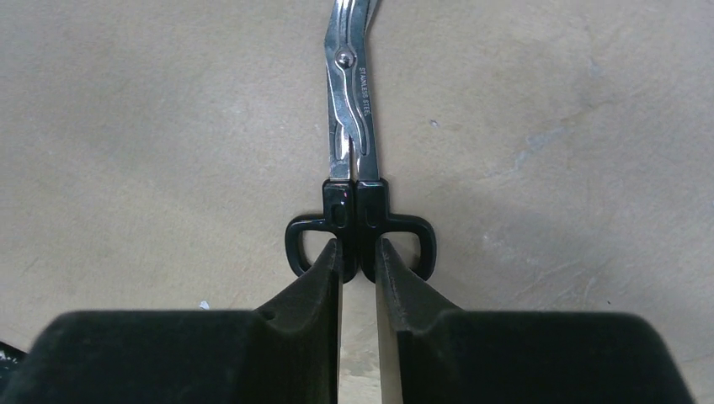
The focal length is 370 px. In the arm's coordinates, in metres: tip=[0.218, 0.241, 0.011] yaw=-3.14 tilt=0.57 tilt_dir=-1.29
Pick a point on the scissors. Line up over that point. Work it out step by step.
Scissors: pixel (358, 219)
Where the gripper would land: (359, 245)
Offset right in the picture ~ 0.000 m
Offset up in the picture ~ 0.012 m
Picture right, in the arm's axes = (cos(yaw), sin(yaw)) = (cos(-3.14), sin(-3.14)) = (-1.000, -0.002)
Picture up, in the arm's axes = (-sin(yaw), cos(yaw)) = (0.002, -1.000)
Move = offset right * picture right + offset up * picture up = 0.000 * (-1.000, -0.002) + 0.012 * (0.002, -1.000) = (0.000, -0.012) m
New position = tip + move = (0.218, 0.241) + (0.000, -0.012) = (0.218, 0.229) m
Length of the move = sqrt(0.000**2 + (-0.012)**2) = 0.012 m
Already lined up (within 0.02 m)? 0.012 < 0.02, so yes
